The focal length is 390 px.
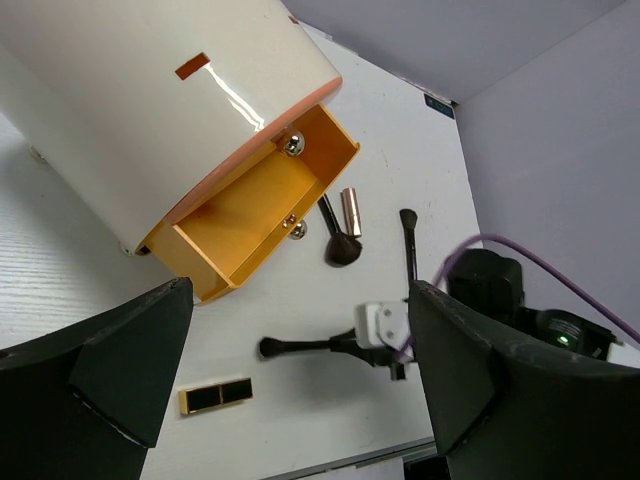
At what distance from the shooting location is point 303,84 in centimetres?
27.3

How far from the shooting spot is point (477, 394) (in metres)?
0.086

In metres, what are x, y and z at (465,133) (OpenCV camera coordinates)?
(0.385, -0.277, 0.982)

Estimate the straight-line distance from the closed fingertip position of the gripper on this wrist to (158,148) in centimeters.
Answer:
15.4

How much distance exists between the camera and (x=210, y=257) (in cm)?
35.4

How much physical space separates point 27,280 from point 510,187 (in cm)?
88.6

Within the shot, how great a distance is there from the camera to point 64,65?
9.42 inches

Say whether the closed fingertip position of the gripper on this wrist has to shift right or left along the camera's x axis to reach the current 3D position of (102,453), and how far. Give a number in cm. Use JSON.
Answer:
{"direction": "left", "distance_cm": 4.3}

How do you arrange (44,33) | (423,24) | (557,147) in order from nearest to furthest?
(44,33)
(423,24)
(557,147)

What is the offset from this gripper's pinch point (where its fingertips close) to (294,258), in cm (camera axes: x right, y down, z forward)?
(-1.9, 0.3, 39.3)

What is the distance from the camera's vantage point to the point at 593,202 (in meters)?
0.738

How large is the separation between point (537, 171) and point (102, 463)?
3.049 feet

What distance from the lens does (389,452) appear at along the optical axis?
546 mm

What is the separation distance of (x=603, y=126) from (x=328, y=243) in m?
0.595

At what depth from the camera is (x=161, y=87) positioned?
23.7 cm

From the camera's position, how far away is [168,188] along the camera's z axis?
255mm

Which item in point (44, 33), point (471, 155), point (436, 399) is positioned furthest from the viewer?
point (471, 155)

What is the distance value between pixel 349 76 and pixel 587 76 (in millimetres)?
479

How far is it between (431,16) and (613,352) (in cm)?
65.7

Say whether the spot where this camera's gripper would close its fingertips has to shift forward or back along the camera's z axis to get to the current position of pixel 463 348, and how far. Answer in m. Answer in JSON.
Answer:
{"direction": "back", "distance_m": 0.055}

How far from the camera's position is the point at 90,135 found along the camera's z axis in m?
0.260

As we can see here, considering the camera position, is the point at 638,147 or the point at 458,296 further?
the point at 638,147

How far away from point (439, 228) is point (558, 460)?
0.742m

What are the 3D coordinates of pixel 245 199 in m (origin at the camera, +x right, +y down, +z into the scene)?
(-0.068, -0.045, 0.398)

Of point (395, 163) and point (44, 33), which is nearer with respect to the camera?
point (44, 33)

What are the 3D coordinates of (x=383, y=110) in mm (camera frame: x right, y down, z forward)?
(141, -264, 776)

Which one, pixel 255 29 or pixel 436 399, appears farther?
pixel 255 29
